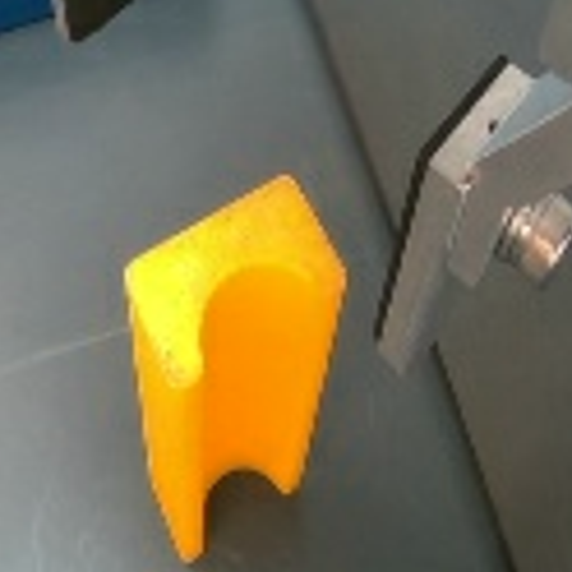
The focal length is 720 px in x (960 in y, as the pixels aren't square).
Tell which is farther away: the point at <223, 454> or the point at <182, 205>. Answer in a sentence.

Measured from the camera, the farther of the point at <223, 454> and the point at <182, 205> is the point at <182, 205>.

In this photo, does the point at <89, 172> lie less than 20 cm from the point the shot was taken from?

No.

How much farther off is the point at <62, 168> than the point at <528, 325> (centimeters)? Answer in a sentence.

The camera's distance to the point at <62, 168> is greater than its distance to the point at <528, 325> by 5.0 cm.

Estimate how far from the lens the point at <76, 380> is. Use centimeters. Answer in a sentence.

From the lens, the point at <76, 380> is about 26.6 cm away.

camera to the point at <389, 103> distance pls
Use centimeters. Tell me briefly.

The depth of the point at <389, 103> is 30.8 cm.

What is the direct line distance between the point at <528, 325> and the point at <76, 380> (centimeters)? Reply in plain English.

Straight-line distance, the point at <528, 325> to the point at <76, 380>: 16.2 cm.

